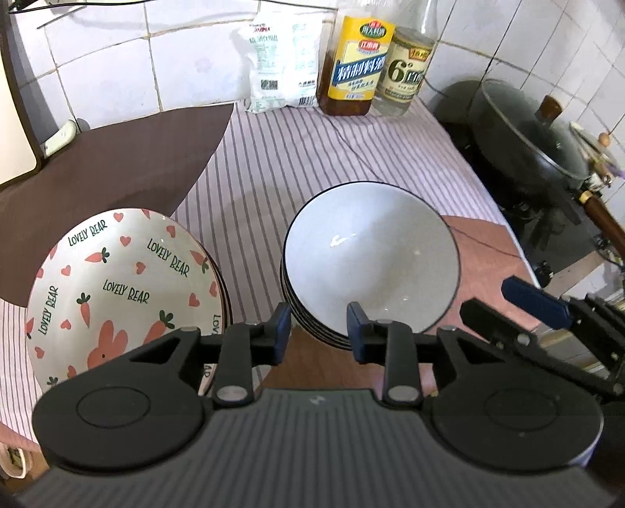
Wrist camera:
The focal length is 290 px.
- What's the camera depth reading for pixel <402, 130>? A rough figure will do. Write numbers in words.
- seventeen inches
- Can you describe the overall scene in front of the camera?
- This is a kitchen counter covered with cloth, with a stack of patterned plates on the left and a stack of white bowls with dark rims in the middle. Two bottles and a white packet stand against a tiled wall at the back. A lidded pan sits on a stove to the right, and black gripper parts fill the bottom of the view.
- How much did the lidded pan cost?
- I can't tell what the pan cost from a photo.
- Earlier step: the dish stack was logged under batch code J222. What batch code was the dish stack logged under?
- The dish stack was logged under batch code J222.
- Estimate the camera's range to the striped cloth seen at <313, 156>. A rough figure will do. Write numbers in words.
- fourteen inches
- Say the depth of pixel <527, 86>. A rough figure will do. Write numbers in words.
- nineteen inches
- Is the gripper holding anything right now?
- No, the gripper's jaws are open and don't appear to be holding anything.
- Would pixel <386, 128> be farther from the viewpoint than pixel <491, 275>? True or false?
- true
